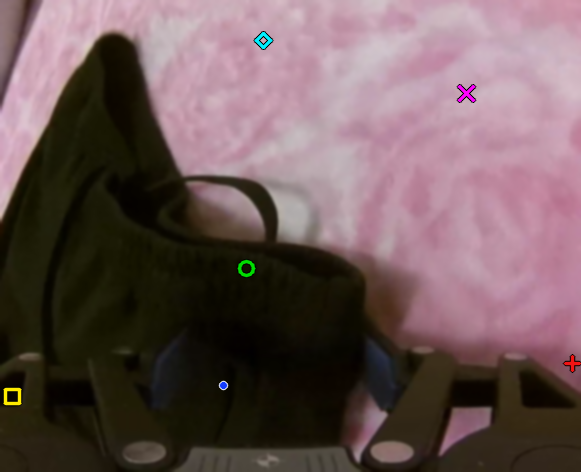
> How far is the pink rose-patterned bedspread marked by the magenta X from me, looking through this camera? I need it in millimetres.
126 millimetres
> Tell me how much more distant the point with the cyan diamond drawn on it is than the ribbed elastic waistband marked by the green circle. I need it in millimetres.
48 millimetres
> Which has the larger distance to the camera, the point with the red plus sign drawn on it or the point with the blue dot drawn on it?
the point with the blue dot drawn on it
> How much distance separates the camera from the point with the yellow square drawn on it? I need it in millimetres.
71 millimetres
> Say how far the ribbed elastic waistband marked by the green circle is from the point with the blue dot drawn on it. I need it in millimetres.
50 millimetres
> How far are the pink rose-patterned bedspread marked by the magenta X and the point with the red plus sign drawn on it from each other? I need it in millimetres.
92 millimetres
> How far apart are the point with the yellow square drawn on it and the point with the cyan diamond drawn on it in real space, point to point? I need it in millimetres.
176 millimetres
